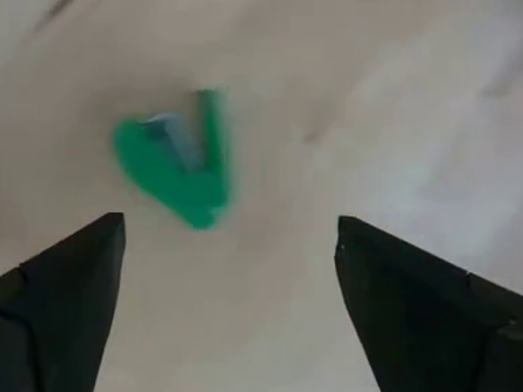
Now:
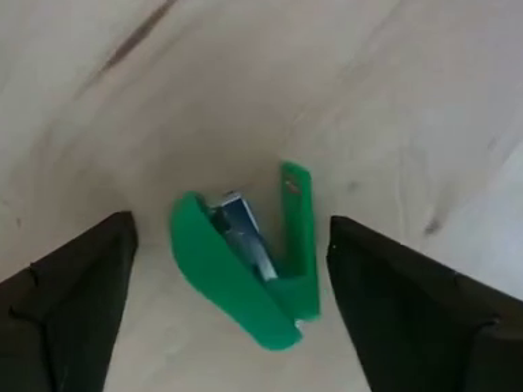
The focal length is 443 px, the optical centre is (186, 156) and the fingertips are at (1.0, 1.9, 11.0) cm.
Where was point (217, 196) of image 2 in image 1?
[147, 114]
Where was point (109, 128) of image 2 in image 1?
[55, 66]
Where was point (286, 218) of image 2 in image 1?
[200, 127]
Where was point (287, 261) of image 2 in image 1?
[204, 159]
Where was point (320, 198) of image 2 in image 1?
[224, 113]
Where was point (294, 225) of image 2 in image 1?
[210, 135]
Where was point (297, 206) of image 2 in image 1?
[210, 120]
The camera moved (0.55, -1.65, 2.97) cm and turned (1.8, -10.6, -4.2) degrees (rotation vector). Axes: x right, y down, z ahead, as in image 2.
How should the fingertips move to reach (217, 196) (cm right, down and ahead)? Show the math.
In image 1: (147, 114)
Lens distortion: small
Without the rotation = (147, 114) rotated by (-1.8, 10.6, 4.2) degrees = (232, 128)
Disparity in y = 128 − 196 = -68 px
Pixels from centre = 128 − 156 = -28 px
Depth = (focal length × move down − pixels from centre × move ahead) / disparity = (443 × (-1.65) − (-28) × 2.97) / (-68) = (-730.95 − (-83.16)) / (-68) = -647.79 / (-68) = 9.5 cm
Right of the camera = (x − centre x) × depth / focal length = (217 − 186) × 9.5 / 443 = 0.7 cm
Down from the camera = (y − centre y) × depth / focal length = (196 − 156) × 9.5 / 443 = 0.9 cm
Offset = (right, down, depth) − fingertips = (0.7, 0.9, 9.5) − (1.0, 1.9, 11.0) = (-0.3, -1.0, -1.5) cm
Would closing now pinch that exact spot? maybe
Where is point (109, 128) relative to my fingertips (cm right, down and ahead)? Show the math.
In image 1: (55, 66)
Lens distortion: small
Without the rotation = (55, 66) rotated by (-1.8, 10.6, 4.2) degrees = (147, 77)
Disparity in y = 77 − 128 = -51 px
Pixels from centre = 77 − 156 = -79 px
Depth = (focal length × move down − pixels from centre × move ahead) / disparity = (443 × (-1.65) − (-79) × 2.97) / (-51) = (-730.95 − (-234.63)) / (-51) = -496.32 / (-51) = 9.7 cm
Right of the camera = (x − centre x) × depth / focal length = (109 − 186) × 9.7 / 443 = -1.7 cm
Down from the camera = (y − centre y) × depth / focal length = (128 − 156) × 9.7 / 443 = -0.6 cm
Offset = (right, down, depth) − fingertips = (-1.7, -0.6, 9.7) − (1.0, 1.9, 11.0) = (-2.7, -2.5, -1.3) cm
Would closing now pinch that exact spot? no
